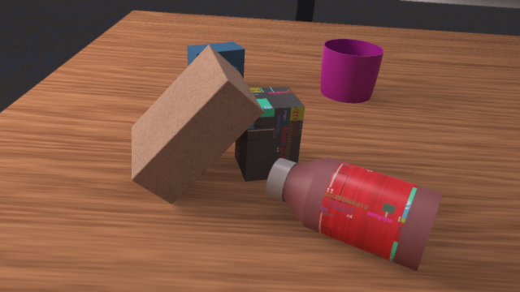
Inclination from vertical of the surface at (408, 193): 80°
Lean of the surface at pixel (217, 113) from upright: 0°
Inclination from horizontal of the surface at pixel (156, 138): 47°
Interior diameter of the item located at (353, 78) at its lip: 0.07 meters
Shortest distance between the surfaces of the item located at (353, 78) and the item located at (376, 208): 0.21 meters
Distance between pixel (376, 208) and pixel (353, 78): 0.27 meters
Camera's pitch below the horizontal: 30°
